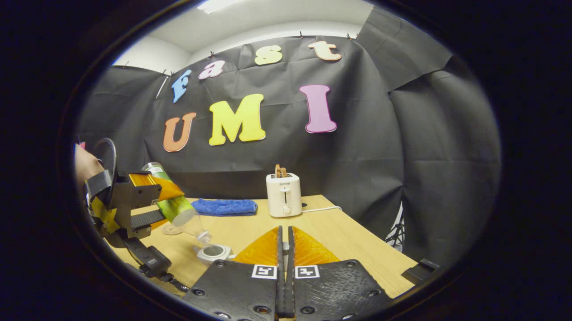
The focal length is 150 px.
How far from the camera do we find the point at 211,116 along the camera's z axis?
770 millimetres

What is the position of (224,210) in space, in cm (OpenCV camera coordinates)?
(-26.6, 22.4, 53.8)

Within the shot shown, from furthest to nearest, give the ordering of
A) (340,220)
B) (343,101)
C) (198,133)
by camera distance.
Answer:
(198,133), (343,101), (340,220)

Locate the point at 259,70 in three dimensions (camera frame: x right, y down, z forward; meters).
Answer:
(-0.191, -0.729, 0.783)

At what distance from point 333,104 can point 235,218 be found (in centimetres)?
77.1

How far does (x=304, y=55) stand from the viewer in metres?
0.733

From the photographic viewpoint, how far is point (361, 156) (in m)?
0.675

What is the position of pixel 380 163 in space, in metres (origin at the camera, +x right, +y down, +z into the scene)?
(0.479, -0.001, 0.626)

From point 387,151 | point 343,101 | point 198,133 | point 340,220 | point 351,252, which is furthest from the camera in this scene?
point 198,133

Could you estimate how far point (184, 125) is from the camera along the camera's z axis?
0.775 m

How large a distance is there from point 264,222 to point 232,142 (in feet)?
1.676

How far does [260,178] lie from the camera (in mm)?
743

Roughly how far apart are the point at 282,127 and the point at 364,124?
1.438ft

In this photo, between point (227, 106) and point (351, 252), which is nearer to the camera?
point (351, 252)

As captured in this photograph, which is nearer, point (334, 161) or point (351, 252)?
point (351, 252)

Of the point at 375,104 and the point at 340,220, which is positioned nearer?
the point at 340,220

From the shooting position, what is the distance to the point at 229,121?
756 millimetres

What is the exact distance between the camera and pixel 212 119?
76.7cm

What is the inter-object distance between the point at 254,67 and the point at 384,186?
118.2cm

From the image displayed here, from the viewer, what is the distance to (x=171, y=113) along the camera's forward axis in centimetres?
79.7

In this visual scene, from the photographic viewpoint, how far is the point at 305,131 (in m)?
0.716

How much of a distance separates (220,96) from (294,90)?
1.611 ft

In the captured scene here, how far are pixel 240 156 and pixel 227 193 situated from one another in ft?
0.823
